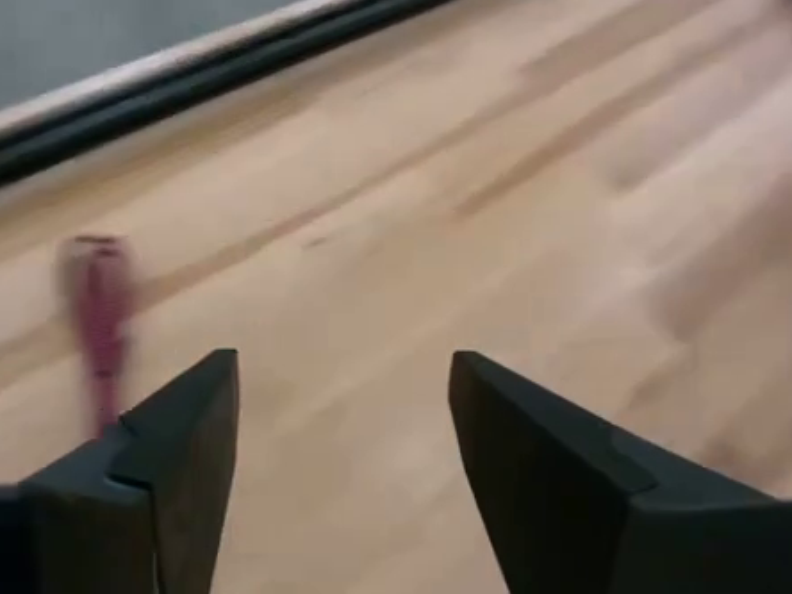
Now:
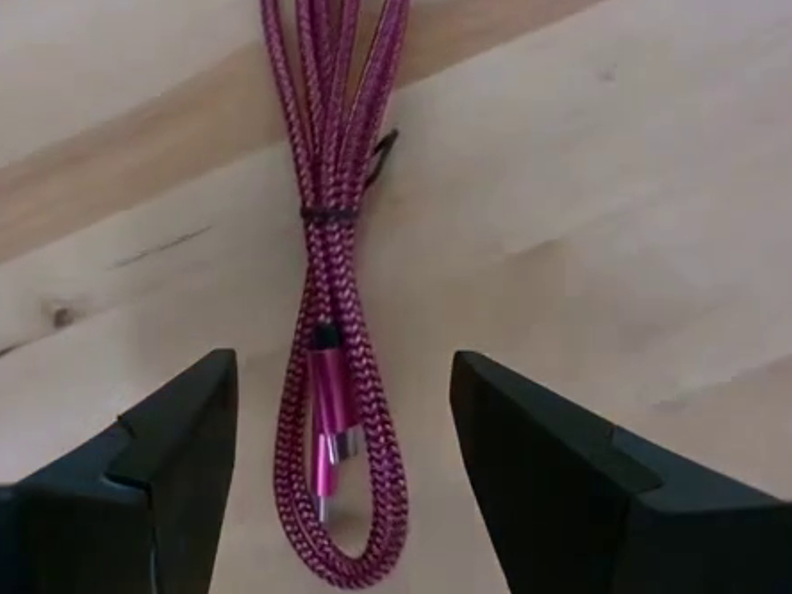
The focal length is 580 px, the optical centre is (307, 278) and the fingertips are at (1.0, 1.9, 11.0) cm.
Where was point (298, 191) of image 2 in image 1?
[91, 366]
